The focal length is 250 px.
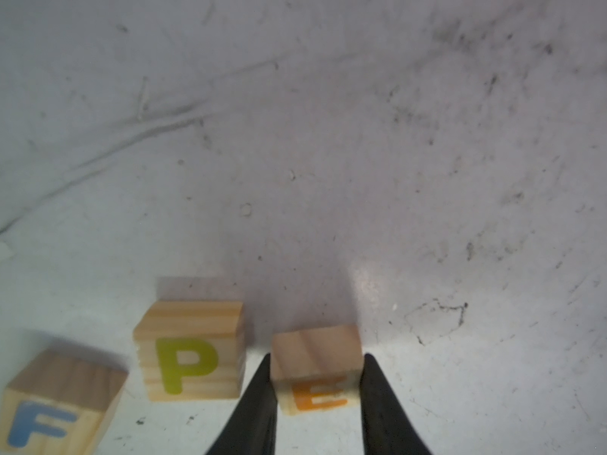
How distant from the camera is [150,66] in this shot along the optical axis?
0.067 m

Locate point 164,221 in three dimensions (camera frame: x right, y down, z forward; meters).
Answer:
(-0.043, -0.002, 0.083)

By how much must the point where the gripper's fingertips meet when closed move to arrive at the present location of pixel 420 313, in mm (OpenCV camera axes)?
(40, -17, 3)

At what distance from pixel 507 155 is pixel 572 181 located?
0.028 meters

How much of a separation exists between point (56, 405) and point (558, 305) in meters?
0.190

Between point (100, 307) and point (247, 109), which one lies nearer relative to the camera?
point (247, 109)

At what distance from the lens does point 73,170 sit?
0.251 feet

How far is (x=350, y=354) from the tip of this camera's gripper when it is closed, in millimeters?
16

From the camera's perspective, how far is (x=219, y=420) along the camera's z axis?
0.386 ft

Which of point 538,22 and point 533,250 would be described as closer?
point 538,22

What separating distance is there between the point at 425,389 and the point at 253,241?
4.06 inches

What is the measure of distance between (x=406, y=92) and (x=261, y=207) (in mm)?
53

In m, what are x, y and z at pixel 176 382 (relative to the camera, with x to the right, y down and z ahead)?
(-0.042, 0.048, 0.088)

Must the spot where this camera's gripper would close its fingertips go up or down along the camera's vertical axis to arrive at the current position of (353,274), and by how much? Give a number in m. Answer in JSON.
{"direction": "up", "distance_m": 0.033}

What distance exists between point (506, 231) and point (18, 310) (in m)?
0.171

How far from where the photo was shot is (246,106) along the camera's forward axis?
71 mm

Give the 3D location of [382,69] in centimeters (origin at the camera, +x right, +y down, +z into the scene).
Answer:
(2.2, -4.0, 6.8)

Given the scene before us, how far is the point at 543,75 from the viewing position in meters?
0.069

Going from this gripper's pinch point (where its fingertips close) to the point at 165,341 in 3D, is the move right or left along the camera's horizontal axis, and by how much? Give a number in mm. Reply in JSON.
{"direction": "left", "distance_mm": 49}

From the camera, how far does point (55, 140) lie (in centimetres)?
7.3

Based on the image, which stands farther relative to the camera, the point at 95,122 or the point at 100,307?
the point at 100,307

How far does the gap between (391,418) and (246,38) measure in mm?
98

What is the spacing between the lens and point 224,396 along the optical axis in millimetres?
91

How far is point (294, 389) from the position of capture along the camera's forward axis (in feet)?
0.277

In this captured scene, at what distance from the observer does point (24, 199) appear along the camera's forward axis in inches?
3.12
